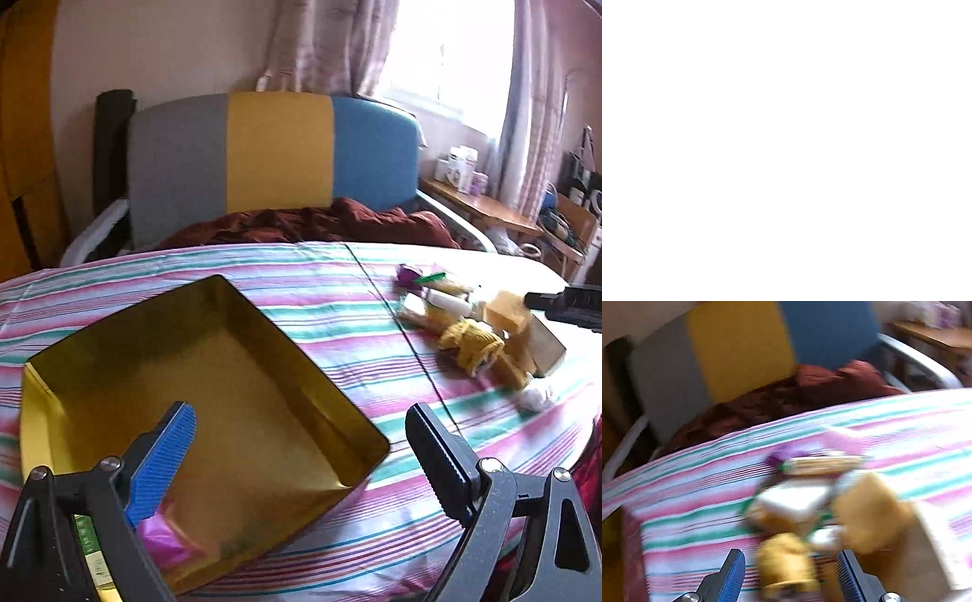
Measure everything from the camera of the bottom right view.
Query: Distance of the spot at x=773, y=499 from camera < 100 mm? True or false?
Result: false
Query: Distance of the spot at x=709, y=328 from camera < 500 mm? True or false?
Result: false
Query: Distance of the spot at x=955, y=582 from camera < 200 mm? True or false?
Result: true
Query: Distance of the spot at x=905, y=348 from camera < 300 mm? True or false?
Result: false
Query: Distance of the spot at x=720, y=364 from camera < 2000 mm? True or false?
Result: true
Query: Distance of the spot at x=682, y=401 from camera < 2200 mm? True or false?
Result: true
